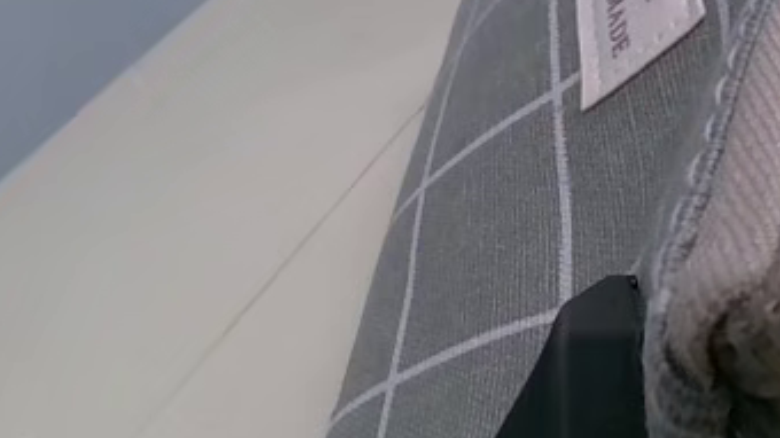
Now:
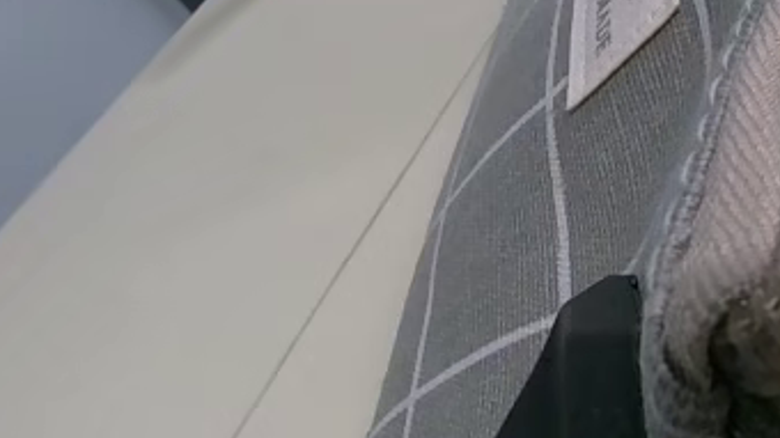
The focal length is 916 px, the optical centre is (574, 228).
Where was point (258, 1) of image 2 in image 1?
out of view
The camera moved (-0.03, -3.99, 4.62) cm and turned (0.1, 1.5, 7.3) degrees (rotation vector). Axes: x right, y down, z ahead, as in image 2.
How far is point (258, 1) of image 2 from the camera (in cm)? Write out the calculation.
In image 1: out of view, so can't triangulate
Depth ≈ 52.6 cm
